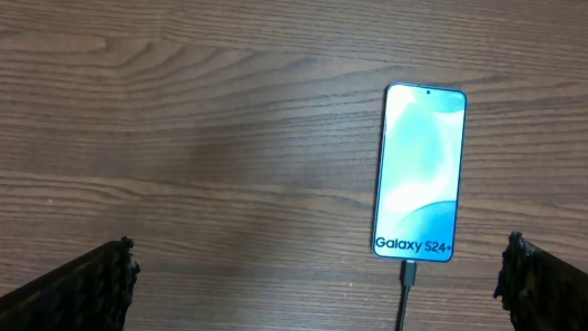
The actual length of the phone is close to 156 millimetres.
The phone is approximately 74 millimetres in width.
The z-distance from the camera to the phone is 329 millimetres.
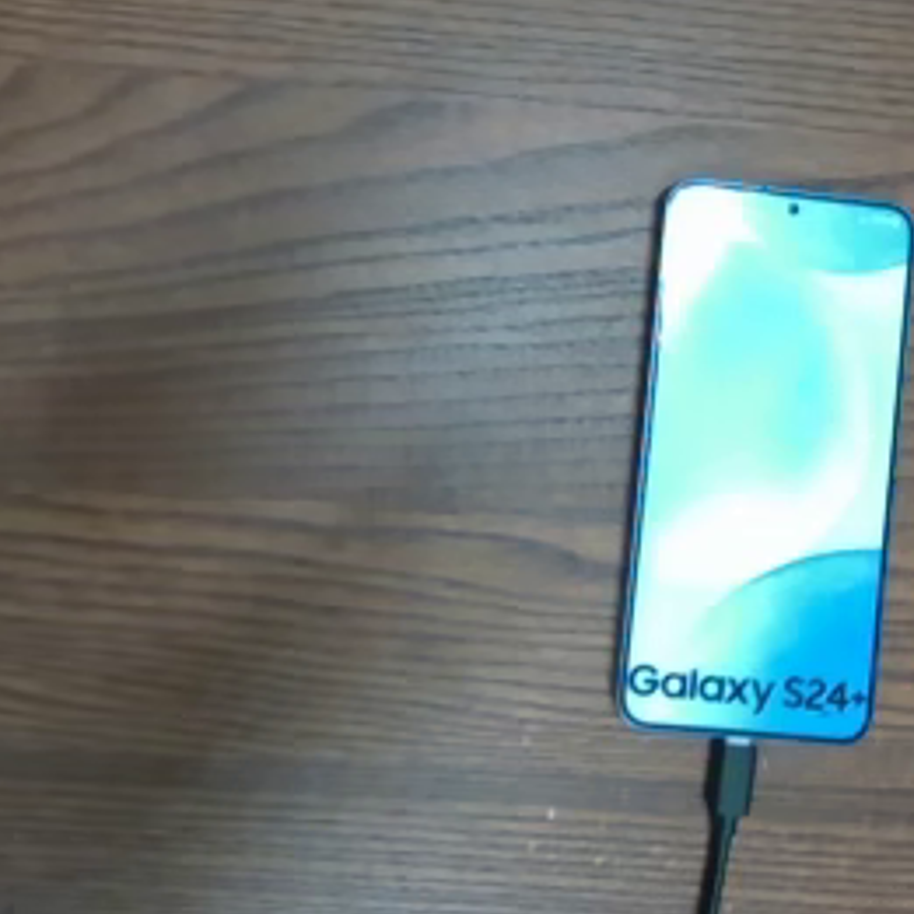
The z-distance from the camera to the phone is 329 millimetres.
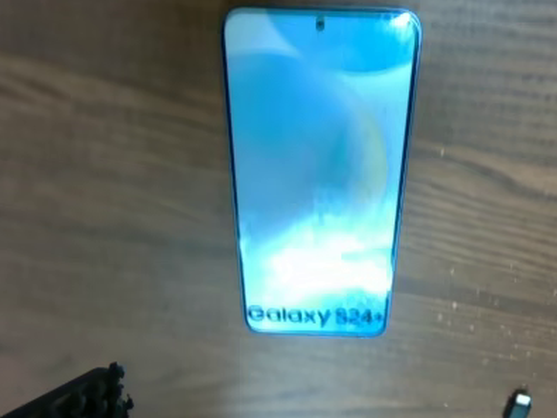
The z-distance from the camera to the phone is 174 millimetres.
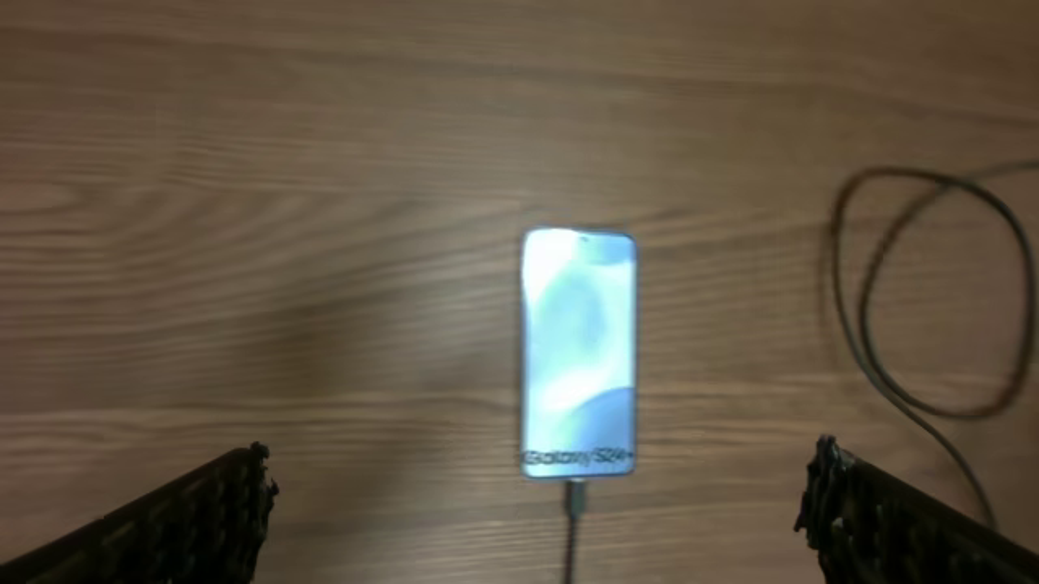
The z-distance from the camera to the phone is 340 millimetres.
